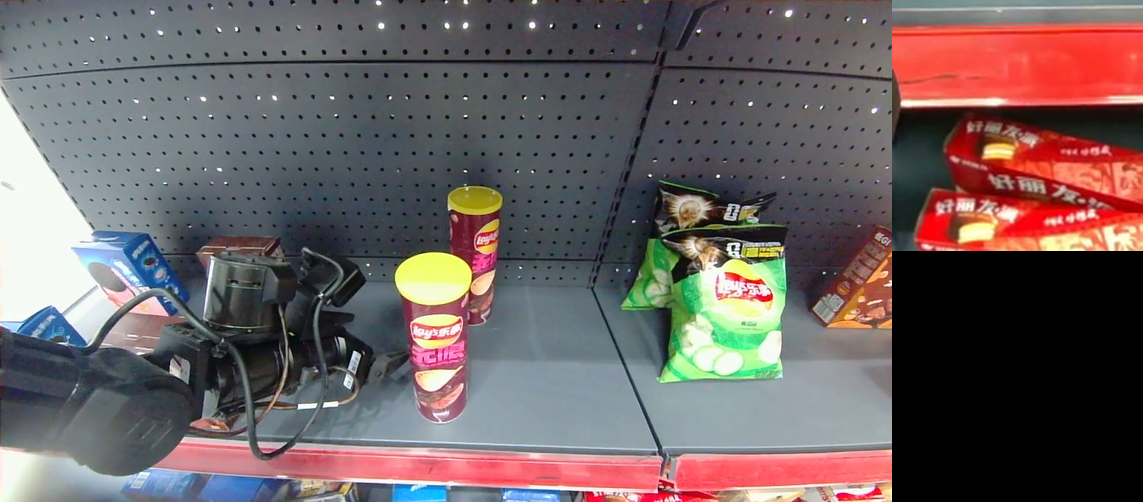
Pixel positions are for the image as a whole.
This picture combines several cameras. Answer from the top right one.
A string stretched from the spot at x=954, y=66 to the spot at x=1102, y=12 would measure seventy-eight millimetres.
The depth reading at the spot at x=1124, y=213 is five hundred nineteen millimetres.
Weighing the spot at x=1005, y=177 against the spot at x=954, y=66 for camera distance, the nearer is the spot at x=954, y=66.
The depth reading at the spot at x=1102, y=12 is two hundred seventy-nine millimetres.
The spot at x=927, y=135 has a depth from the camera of seven hundred twenty-four millimetres.
